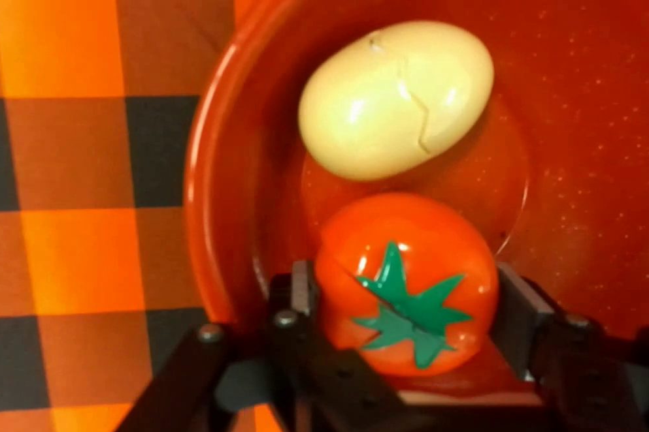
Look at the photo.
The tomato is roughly 0.05m across.
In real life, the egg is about 0.06m long.
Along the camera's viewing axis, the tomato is 0.14m out.
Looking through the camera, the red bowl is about 0.16m away.
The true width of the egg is 0.04m.
